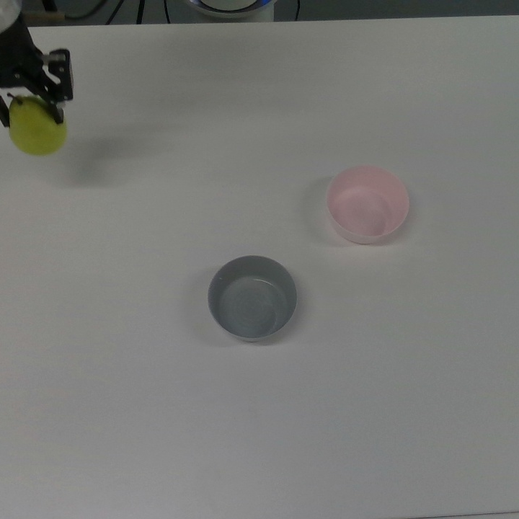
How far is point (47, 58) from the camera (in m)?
0.727
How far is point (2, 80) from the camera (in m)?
0.735
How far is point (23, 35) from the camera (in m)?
0.681
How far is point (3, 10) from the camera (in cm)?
62.7
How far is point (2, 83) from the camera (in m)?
0.739
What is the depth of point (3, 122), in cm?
80.0
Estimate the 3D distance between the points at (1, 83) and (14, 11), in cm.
12.0
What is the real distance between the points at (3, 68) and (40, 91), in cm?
6.7
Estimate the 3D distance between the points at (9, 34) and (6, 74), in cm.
7.8
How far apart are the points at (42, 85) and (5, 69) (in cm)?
7.0
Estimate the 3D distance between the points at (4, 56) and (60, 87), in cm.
8.8
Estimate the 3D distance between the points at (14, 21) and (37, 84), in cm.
9.1
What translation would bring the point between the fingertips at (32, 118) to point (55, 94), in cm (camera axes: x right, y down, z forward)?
4.5, -1.9, -4.4
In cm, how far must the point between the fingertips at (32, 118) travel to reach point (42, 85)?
7.5
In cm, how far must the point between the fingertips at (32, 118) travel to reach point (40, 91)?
7.7
